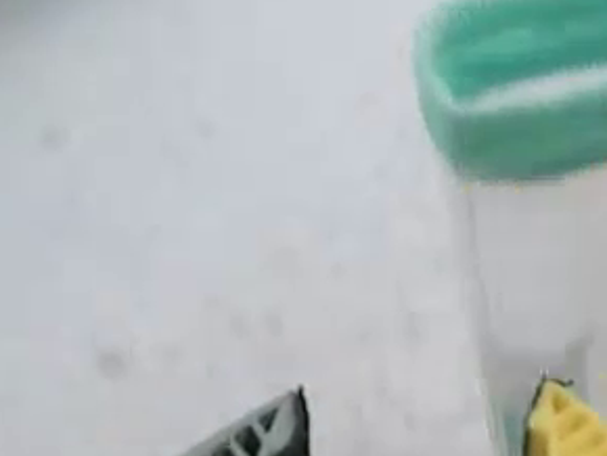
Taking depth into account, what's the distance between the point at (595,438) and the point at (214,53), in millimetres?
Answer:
about 354 millimetres
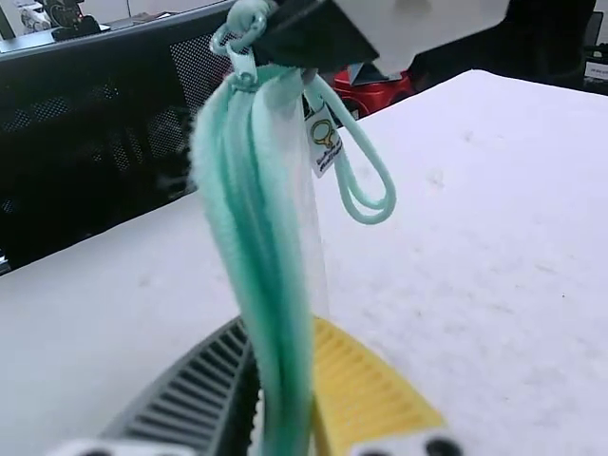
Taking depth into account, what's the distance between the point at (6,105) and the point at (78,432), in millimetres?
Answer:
about 364 millimetres
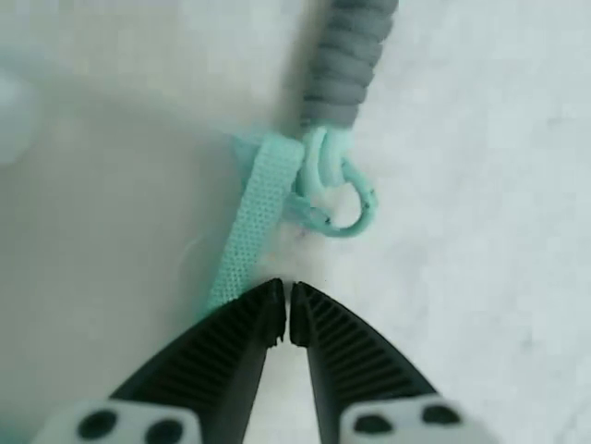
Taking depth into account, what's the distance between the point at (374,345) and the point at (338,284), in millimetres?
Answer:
about 57 millimetres
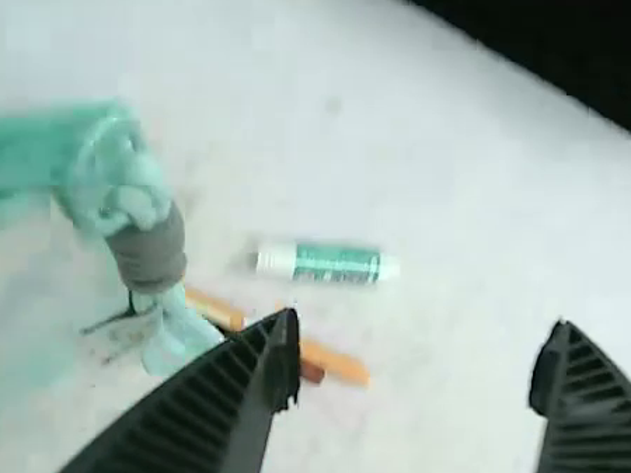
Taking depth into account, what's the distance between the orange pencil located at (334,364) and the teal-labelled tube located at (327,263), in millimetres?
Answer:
about 56 millimetres
